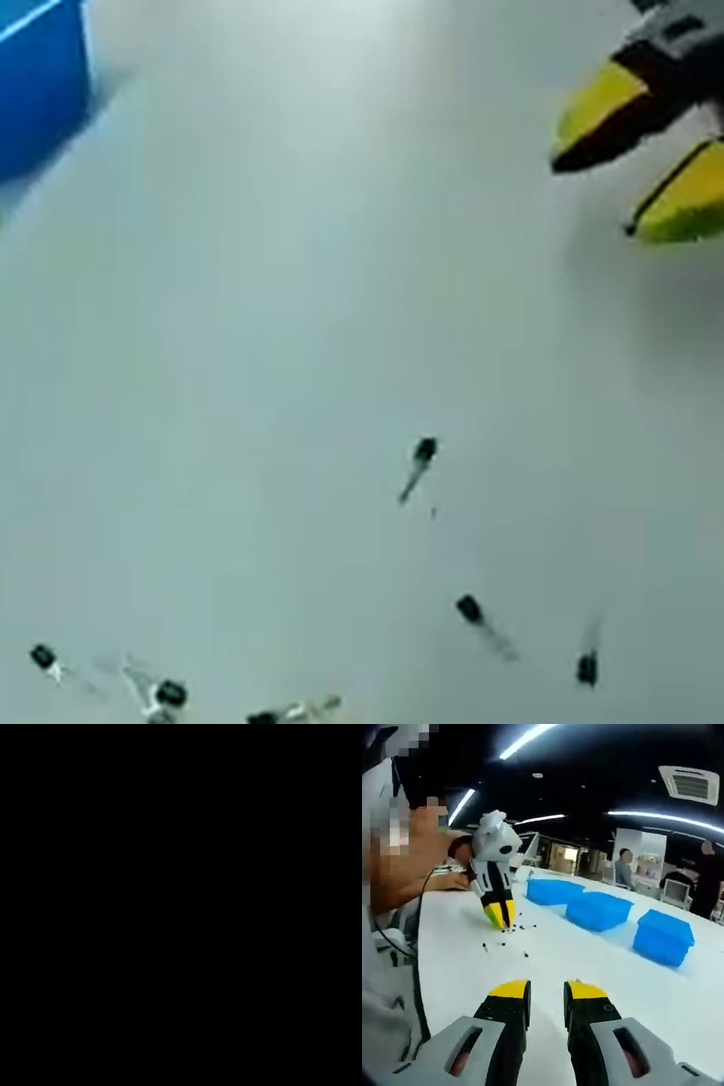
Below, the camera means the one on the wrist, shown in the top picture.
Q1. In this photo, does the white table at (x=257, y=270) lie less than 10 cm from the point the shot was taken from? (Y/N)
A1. N

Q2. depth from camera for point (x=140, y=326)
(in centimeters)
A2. 19.3 cm

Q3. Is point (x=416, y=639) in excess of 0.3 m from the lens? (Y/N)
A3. N

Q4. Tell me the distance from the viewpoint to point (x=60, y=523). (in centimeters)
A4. 14.7 cm

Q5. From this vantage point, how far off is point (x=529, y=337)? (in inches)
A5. 8.2 in

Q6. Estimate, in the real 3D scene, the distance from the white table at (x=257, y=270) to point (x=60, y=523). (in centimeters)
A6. 10.1 cm

